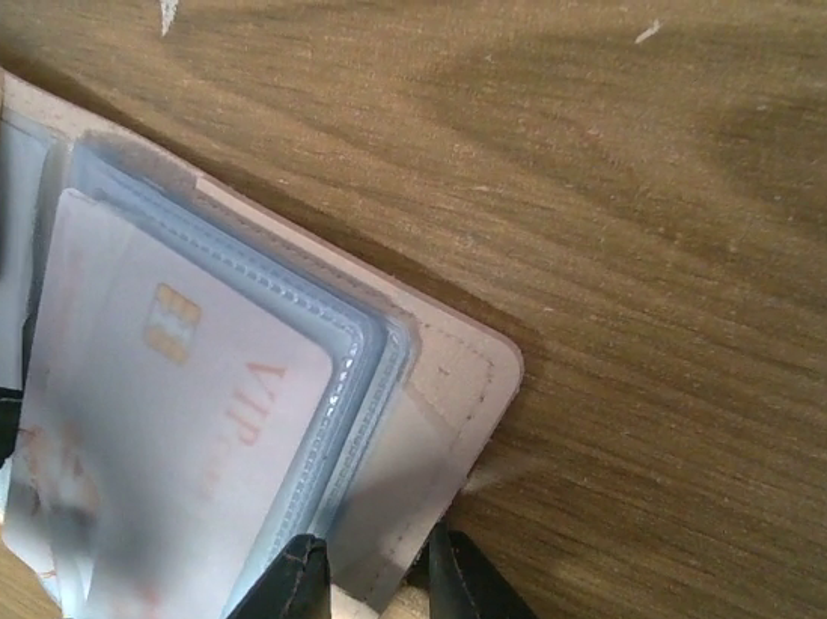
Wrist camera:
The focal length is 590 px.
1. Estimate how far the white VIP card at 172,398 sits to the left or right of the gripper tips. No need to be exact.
3 centimetres left
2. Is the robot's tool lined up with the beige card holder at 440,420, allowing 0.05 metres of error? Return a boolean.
true
